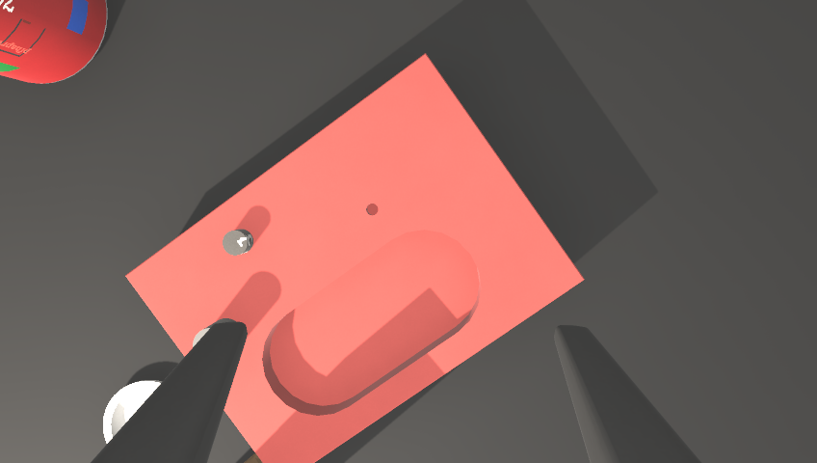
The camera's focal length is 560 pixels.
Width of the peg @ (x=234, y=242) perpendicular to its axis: 1.2 cm
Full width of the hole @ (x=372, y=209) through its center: 0.6 cm
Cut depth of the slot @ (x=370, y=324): 1.2 cm
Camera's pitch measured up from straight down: 5 degrees
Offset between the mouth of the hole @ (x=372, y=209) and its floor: 0.4 cm
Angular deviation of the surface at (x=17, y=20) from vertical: 0 degrees
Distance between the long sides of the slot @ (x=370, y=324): 5.4 cm
